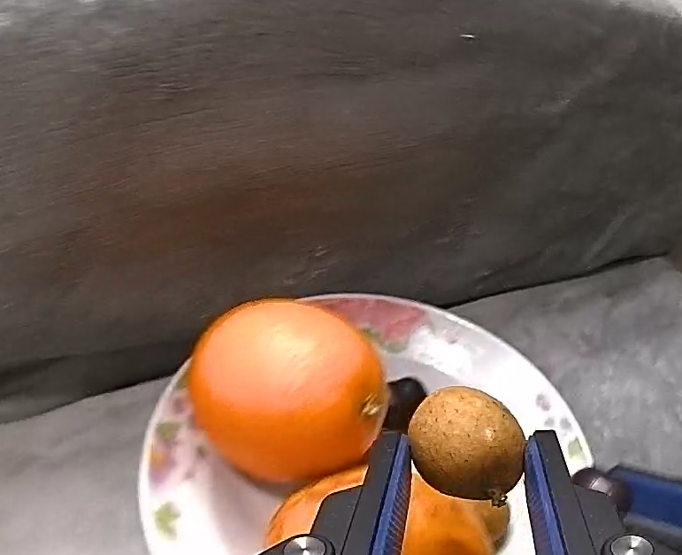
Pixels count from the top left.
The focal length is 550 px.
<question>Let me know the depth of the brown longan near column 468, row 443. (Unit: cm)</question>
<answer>10.8cm</answer>
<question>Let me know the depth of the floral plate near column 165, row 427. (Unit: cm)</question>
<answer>19.9cm</answer>
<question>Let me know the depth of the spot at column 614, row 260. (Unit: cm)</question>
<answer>34.3cm</answer>
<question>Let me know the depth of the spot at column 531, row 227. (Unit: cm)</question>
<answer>29.0cm</answer>
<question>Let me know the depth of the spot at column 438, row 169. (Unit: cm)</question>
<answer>23.6cm</answer>
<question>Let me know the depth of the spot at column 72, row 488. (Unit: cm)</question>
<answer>20.1cm</answer>
